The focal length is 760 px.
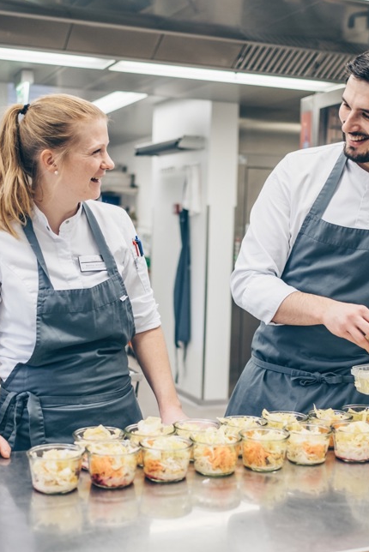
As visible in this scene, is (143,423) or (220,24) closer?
(143,423)

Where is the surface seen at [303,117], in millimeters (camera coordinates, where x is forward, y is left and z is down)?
(4946, -773, -1033)

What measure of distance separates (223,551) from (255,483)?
1.05ft

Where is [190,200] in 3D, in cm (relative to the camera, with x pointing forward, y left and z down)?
(699, -5, -69)

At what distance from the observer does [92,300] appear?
1958mm

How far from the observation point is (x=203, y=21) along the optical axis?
14.6 feet

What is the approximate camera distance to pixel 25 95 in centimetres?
614

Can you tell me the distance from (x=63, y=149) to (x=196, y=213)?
5.11 m

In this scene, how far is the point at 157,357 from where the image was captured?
2.20 m

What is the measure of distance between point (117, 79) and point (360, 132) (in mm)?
4027

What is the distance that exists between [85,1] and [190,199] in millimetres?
2998

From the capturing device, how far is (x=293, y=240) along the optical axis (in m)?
2.21

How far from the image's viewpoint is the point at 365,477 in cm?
156

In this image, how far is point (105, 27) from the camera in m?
4.36

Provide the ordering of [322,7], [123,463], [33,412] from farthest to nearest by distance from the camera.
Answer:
1. [322,7]
2. [33,412]
3. [123,463]

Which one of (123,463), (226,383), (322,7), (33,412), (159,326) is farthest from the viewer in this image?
(226,383)

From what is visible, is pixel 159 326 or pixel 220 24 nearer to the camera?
pixel 159 326

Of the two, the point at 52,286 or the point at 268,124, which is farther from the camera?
the point at 268,124

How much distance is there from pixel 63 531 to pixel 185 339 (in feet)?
19.3

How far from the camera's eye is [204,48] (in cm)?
466

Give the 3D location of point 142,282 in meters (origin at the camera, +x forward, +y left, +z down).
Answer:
(2.20, 0.12, 0.02)

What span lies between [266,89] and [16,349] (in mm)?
4459

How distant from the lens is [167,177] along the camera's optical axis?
783 cm
